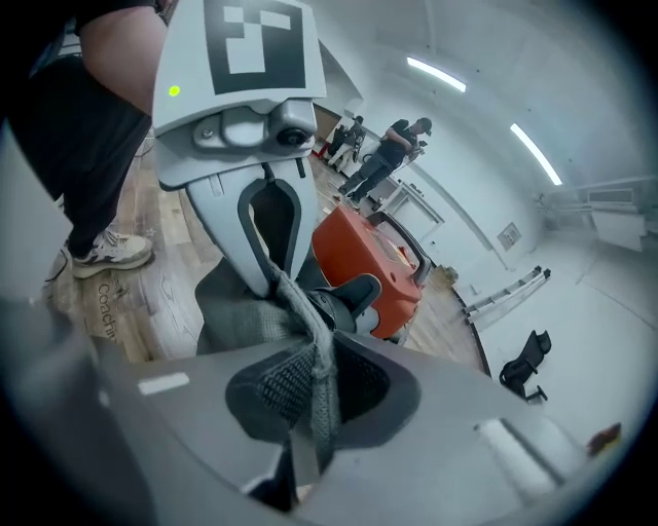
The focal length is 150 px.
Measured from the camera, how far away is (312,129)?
7.7 centimetres

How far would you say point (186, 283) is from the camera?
36.3 centimetres

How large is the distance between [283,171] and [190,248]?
557 mm

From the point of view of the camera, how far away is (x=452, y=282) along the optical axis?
3.366 m

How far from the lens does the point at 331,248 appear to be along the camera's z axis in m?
0.192

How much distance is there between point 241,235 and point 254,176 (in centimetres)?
4.1

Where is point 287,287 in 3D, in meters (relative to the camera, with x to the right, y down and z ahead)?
(-0.032, 0.022, 0.114)

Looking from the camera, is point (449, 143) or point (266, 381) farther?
point (449, 143)

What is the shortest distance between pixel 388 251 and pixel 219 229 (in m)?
0.225

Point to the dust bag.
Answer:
(242, 314)

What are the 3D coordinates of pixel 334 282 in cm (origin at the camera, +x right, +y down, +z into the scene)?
(0.6, 2.8, 18.3)

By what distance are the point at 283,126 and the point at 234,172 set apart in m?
0.040

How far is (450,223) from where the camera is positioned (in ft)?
10.122

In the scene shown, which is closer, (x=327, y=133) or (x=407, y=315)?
(x=407, y=315)

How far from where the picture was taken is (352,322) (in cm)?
15.1

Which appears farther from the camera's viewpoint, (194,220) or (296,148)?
(194,220)

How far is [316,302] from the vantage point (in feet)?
0.462

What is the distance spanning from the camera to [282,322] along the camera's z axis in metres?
0.104
